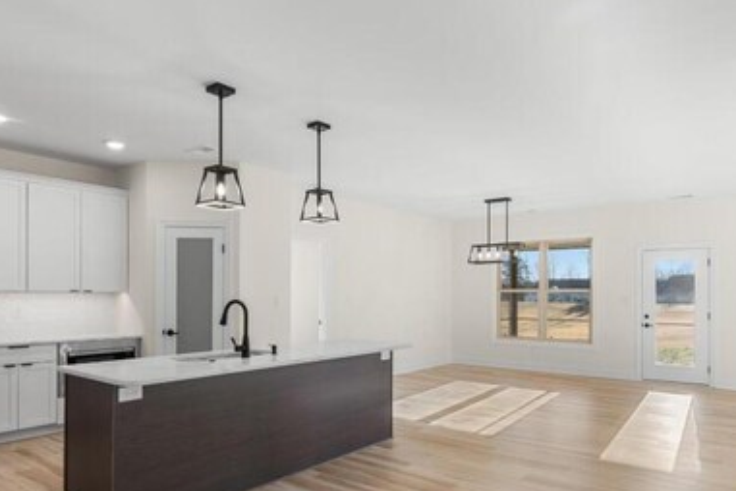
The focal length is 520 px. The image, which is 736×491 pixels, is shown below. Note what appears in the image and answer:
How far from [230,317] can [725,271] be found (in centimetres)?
671

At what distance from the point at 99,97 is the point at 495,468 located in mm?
4032

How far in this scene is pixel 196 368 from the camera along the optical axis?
326 cm

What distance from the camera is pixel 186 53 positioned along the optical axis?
3326 millimetres

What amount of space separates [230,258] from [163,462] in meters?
3.04

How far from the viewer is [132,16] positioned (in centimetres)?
293

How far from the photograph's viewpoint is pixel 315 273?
7.58 m

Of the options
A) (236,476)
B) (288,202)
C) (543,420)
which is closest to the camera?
(236,476)

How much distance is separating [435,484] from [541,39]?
294cm

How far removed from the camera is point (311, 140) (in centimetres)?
500

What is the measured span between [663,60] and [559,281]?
238 inches

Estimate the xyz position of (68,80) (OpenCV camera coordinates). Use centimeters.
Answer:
(-196, -107, 382)

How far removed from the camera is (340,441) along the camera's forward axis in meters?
4.19

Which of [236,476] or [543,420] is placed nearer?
[236,476]

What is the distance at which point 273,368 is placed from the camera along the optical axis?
12.3 feet

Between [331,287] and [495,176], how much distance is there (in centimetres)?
289

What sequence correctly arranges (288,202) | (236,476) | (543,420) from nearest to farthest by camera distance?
(236,476), (543,420), (288,202)

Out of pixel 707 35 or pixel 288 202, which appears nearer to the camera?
pixel 707 35

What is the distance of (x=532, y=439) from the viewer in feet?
14.9

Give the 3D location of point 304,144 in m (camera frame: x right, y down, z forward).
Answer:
(-0.57, -0.93, 5.14)

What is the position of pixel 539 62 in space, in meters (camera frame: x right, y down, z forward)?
(1.07, -1.11, 3.21)

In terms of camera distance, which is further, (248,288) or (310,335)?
(310,335)

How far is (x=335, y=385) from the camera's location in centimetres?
420
